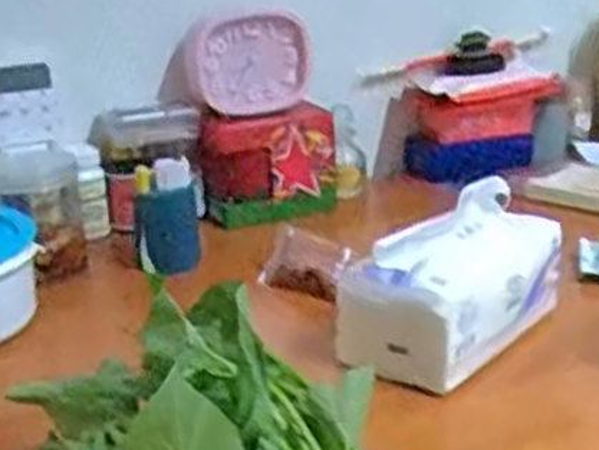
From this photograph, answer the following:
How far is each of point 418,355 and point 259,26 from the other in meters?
0.473

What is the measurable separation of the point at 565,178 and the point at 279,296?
36.7 centimetres

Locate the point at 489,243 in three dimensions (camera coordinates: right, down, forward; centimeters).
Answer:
(13.3, 1.3, 72.1)

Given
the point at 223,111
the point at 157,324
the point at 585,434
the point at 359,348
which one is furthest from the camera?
the point at 223,111

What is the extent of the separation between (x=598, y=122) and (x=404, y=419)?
701 millimetres

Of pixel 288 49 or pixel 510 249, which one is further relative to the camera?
pixel 288 49

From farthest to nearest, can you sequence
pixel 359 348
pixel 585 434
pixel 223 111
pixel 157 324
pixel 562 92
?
1. pixel 562 92
2. pixel 223 111
3. pixel 359 348
4. pixel 585 434
5. pixel 157 324

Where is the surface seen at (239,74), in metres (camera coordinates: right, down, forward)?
(-0.061, -0.153, 1.030)

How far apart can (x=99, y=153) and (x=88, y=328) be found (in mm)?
216

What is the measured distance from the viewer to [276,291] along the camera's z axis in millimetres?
876

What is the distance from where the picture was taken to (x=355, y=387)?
54.3 centimetres

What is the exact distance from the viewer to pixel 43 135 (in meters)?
0.995

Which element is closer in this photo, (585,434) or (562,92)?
(585,434)

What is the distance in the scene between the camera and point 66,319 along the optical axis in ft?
2.824

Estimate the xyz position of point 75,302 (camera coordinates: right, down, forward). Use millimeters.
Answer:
(-198, 69, 890)

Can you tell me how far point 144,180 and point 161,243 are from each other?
5.9cm

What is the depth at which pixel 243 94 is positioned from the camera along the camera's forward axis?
1.034 m

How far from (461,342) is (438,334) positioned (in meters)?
0.019

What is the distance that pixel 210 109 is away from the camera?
40.55 inches

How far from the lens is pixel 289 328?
88.3 cm

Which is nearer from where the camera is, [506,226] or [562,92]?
[506,226]

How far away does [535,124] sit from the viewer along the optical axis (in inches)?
46.41

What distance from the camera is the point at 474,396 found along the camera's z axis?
0.683 metres
